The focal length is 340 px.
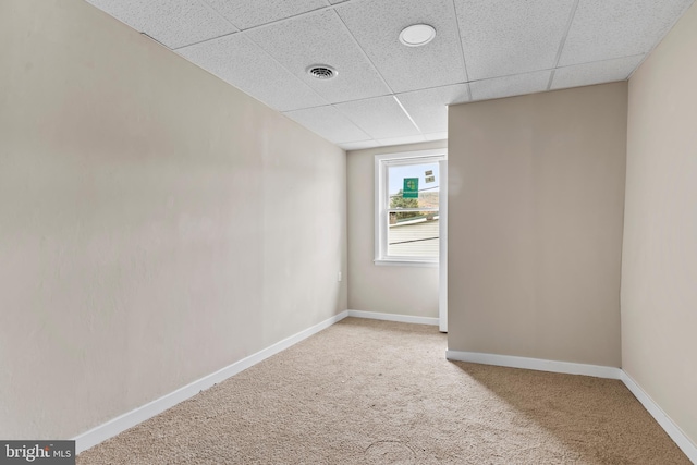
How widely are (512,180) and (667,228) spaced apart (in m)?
1.19

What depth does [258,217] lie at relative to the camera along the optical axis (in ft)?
10.4

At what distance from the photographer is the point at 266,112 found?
3.29m

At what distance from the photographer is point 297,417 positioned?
7.25ft

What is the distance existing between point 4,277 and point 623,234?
394 centimetres

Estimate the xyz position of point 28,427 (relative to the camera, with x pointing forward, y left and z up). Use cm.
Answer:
(163, 151, -92)

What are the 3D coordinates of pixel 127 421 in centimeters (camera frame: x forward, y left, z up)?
(204, 131, -112)

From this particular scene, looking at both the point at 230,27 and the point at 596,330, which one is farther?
the point at 596,330

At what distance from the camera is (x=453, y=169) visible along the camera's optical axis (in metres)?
3.27

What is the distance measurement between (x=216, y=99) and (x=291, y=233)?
1509mm

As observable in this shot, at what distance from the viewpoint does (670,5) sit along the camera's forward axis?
6.05ft

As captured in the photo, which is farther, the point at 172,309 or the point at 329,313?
the point at 329,313

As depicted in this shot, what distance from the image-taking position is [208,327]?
8.59 feet

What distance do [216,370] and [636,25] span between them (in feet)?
11.9

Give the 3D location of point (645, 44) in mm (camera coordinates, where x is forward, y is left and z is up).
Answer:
(2209, -1906, 1210)

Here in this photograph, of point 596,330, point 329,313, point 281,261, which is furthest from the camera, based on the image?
point 329,313

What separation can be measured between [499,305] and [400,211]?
2071 millimetres

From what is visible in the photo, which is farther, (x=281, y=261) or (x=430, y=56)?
(x=281, y=261)

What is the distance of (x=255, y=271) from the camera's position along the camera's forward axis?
3131 mm

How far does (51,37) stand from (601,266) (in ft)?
12.9

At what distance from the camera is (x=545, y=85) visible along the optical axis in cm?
286

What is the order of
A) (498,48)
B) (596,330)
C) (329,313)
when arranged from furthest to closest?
1. (329,313)
2. (596,330)
3. (498,48)

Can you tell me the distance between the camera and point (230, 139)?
285cm
